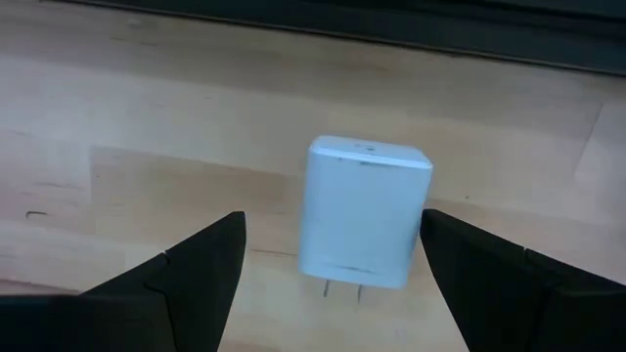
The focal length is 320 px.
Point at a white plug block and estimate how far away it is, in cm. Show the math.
Position in the image: (364, 211)
Edge pixels: (302, 211), (419, 229)
Span in pixels = √((419 − 302)² + (229 − 211)²) = 118 px
Real span ≈ 3.8 cm
Distance from the camera = focal length × real span ÷ span in pixels = 320 × 3.8 ÷ 118 = 10.3 cm
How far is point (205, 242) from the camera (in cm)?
7.9
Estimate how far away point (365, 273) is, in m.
0.107
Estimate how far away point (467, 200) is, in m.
0.123
